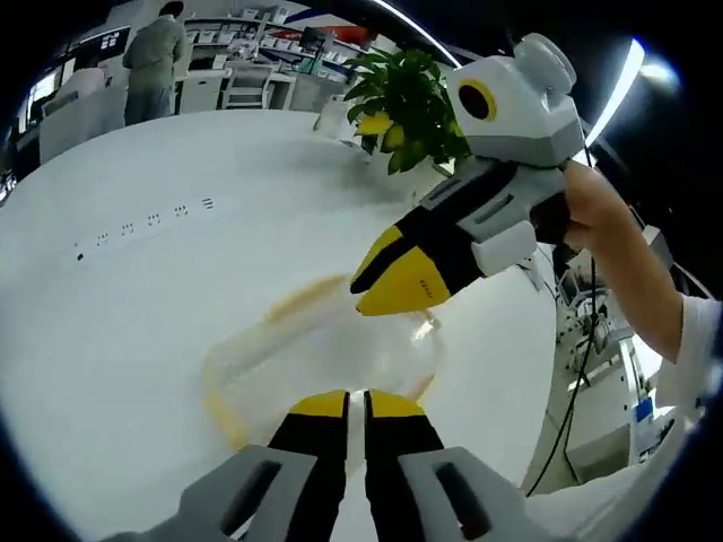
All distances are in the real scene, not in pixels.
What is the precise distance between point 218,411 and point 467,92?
0.277m

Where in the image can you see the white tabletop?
[147, 294]

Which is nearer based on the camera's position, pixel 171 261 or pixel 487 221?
pixel 487 221

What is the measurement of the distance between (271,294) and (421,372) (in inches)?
7.33

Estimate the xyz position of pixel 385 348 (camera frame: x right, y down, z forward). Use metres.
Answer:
(0.031, 0.075, 0.253)

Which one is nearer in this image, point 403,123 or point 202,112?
point 403,123

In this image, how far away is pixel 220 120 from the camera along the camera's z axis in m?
0.502

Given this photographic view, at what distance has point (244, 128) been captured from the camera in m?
0.500

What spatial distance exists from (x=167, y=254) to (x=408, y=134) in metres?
0.401

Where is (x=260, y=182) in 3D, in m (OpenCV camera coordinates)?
(-0.164, -0.165, 0.357)

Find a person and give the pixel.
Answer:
(153, 68)

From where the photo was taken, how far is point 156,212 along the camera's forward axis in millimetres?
232

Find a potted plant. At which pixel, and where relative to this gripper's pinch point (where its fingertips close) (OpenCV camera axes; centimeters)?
[412, 106], offset (9.7, -34.4, 19.5)

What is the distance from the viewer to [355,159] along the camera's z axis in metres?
0.577

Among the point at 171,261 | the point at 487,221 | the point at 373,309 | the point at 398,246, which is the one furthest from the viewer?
the point at 171,261

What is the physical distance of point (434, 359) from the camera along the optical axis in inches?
10.56

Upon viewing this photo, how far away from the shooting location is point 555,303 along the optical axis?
1.946 feet

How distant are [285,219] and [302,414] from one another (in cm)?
28.9

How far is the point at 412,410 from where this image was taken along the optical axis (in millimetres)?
87

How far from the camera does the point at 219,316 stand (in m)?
0.199

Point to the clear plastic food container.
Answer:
[322,363]
